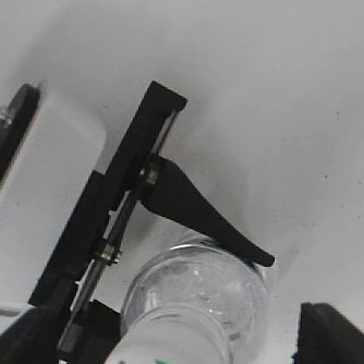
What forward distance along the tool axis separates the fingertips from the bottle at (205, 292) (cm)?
6.9
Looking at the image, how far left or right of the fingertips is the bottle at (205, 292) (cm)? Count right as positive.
1.0
